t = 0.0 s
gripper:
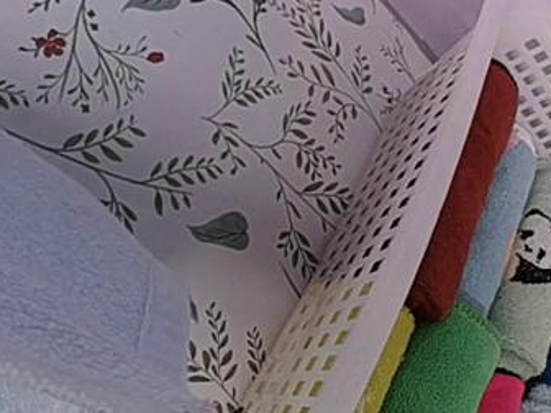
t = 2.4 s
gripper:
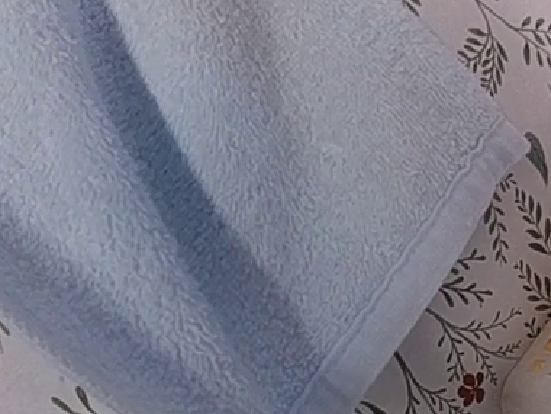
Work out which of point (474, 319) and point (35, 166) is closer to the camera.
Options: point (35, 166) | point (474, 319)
point (35, 166)
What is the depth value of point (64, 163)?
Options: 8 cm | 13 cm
13 cm
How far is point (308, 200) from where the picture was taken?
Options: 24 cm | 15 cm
15 cm
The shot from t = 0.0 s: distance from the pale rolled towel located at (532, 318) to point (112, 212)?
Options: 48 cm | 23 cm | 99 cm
23 cm
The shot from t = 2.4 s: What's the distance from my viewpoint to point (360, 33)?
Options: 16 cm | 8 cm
16 cm
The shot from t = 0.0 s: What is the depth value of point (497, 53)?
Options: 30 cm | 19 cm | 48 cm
30 cm
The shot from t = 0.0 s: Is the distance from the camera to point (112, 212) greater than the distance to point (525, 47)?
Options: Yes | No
No
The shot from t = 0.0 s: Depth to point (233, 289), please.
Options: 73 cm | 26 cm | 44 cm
26 cm
